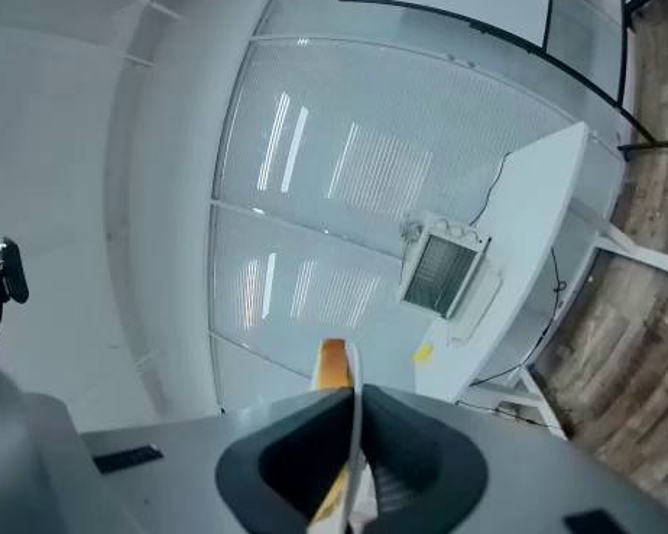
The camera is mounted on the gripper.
When the surface at 289,236 and the surface at 405,282 are compared by camera distance, the farther is the surface at 289,236.
The surface at 289,236 lies at a distance from the surface at 434,222 of about 33.2 inches.
In this image, the depth of the surface at 434,222 is roughly 30.6 inches.
The surface at 305,157 lies at roughly 45.7 inches from the camera.
Of the surface at 230,167 and the surface at 336,86, the one with the larger depth is the surface at 230,167.
Measured from the camera, the surface at 408,277 is 34.7 inches away.
A straight line from the surface at 230,167 to the surface at 336,86 would be 32.0 inches long.
